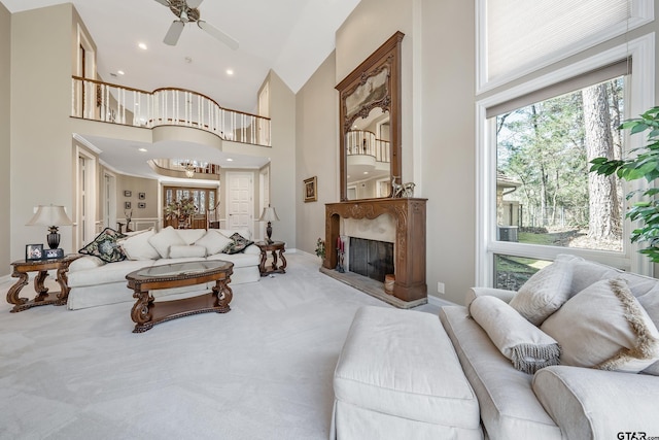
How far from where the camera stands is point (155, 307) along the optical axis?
264 cm

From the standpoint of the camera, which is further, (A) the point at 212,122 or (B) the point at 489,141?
(A) the point at 212,122

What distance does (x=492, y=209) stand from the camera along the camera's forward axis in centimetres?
250

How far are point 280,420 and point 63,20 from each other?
6981 millimetres

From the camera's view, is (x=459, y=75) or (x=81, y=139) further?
(x=81, y=139)

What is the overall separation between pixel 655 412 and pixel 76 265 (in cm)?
450

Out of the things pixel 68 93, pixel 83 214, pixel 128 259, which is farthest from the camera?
pixel 83 214

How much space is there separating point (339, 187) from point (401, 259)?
80.9 inches

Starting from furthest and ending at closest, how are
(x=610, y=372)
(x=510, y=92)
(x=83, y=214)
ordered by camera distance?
1. (x=83, y=214)
2. (x=510, y=92)
3. (x=610, y=372)

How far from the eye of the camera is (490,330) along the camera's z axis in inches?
48.3

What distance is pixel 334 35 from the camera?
15.9 ft

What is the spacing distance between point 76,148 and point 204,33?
3.43 m

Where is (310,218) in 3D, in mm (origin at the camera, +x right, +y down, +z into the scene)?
(-465, -25, 5945)

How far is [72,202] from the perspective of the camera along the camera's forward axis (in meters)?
4.30

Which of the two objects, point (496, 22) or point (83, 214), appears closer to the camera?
point (496, 22)

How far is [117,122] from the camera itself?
4988 mm

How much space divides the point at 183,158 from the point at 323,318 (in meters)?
5.84

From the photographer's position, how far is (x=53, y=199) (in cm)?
415

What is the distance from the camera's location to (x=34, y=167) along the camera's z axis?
4.07 metres

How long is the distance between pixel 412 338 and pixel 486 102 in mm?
2411

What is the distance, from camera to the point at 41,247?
115 inches

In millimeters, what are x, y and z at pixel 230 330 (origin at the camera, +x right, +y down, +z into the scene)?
(-945, 1047, 2316)

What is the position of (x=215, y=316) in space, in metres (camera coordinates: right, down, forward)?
(-1.22, 1.03, 2.61)
